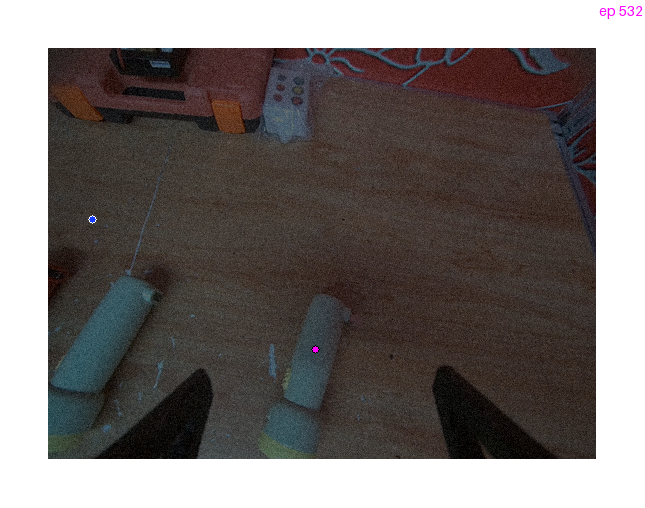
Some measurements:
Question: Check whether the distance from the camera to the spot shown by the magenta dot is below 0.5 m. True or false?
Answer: true

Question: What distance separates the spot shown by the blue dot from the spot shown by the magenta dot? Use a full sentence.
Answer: In the real scene, the spot shown by the blue dot and the spot shown by the magenta dot are separated by 0.29 m, point to point.

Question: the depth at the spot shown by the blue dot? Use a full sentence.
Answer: Measured from the camera, the spot shown by the blue dot is 0.27 m away.

